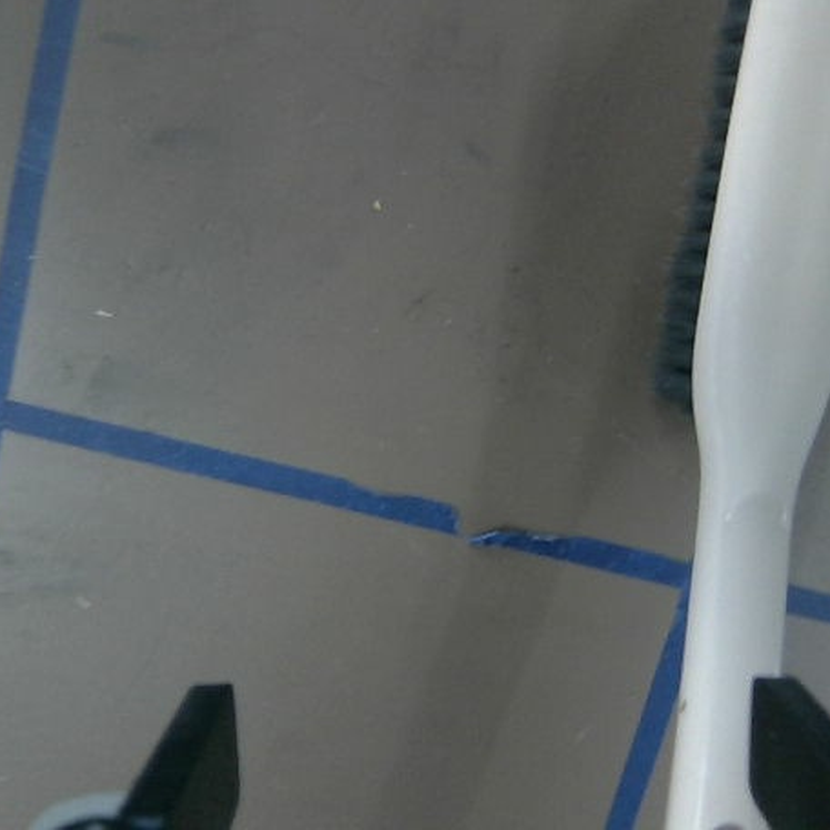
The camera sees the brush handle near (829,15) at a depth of twenty-one centimetres.
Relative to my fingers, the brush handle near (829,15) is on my right.
